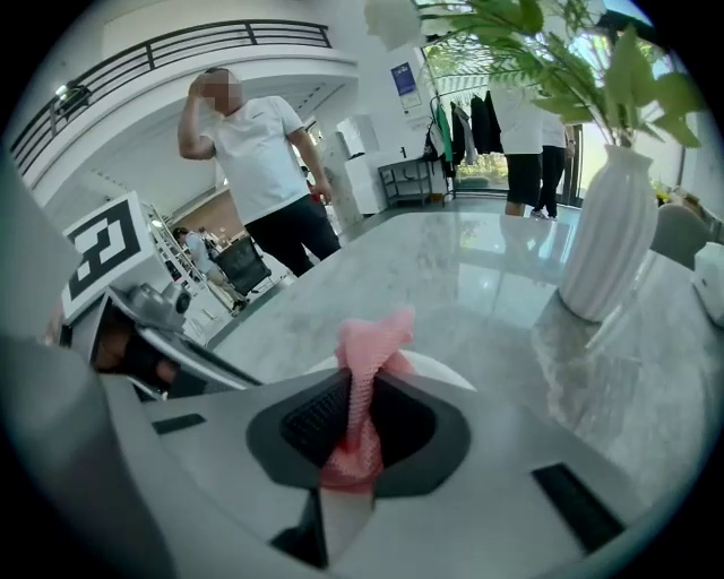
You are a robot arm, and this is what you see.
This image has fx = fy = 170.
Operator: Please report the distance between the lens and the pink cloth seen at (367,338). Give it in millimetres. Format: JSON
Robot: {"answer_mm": 102}
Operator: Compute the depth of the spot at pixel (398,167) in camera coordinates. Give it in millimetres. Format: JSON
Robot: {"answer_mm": 2236}
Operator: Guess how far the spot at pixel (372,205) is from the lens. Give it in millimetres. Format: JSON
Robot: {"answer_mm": 2855}
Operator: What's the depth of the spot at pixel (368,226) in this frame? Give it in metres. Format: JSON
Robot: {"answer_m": 2.669}
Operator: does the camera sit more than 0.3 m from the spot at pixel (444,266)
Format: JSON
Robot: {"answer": false}
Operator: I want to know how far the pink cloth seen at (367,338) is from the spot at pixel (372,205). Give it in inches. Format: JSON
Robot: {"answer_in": 122.8}
